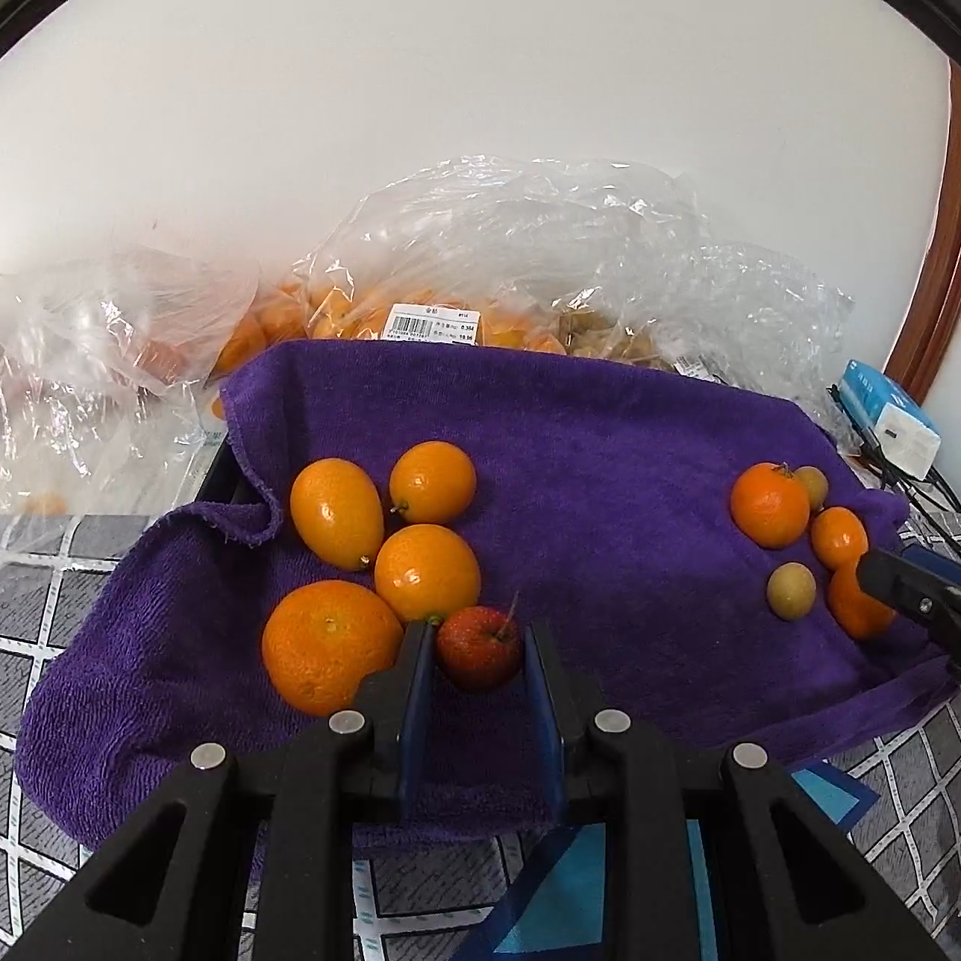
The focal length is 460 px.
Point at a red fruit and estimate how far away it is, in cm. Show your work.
Position in the image: (477, 648)
Edges: (470, 607), (485, 691)
Span in the image = √((485 - 470)² + (691 - 607)²) = 85 px
Physical span ≈ 2.2 cm
Distance = focal length × physical span / span in the image = 460 × 2.2 / 85 = 11.9 cm
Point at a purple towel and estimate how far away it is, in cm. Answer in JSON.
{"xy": [606, 469], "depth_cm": 22.0}
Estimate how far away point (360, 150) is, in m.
0.256
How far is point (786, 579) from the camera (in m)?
0.161
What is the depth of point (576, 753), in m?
0.072
